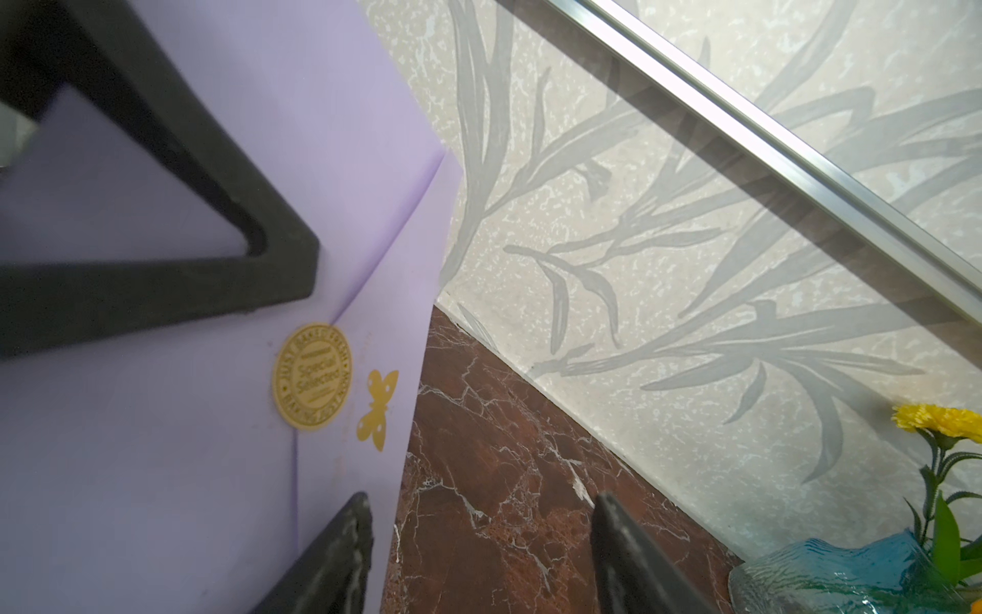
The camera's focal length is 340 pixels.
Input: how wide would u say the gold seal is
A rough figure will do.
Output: 0.02 m
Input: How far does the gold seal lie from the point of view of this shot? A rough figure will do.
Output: 0.09 m
